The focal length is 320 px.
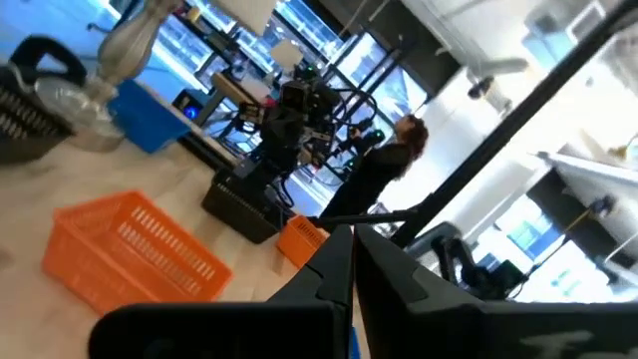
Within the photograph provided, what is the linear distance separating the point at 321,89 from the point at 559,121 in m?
3.857

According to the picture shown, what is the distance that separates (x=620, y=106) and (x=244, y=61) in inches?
148.64

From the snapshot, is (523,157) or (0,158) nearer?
(0,158)

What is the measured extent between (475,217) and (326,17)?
3.091m

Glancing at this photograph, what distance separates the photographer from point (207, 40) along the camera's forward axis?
395.6 centimetres

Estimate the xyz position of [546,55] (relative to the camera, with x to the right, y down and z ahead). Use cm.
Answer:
(214.4, -122.0, 304.7)

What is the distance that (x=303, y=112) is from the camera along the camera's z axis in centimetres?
60.4

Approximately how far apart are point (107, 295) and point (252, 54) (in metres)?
4.112

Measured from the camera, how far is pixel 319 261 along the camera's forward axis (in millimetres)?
77

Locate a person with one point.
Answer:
(384, 164)

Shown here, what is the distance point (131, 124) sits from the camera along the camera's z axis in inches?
22.07

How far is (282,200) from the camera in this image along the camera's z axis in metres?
0.795

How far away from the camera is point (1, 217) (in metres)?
0.292

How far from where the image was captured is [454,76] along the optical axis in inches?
165.00

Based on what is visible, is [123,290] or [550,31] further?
[550,31]

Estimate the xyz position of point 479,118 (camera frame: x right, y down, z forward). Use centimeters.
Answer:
(200.9, -82.7, 408.7)

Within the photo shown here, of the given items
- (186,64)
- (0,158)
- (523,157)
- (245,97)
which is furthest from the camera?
(186,64)

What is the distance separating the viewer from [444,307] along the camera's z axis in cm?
5.4
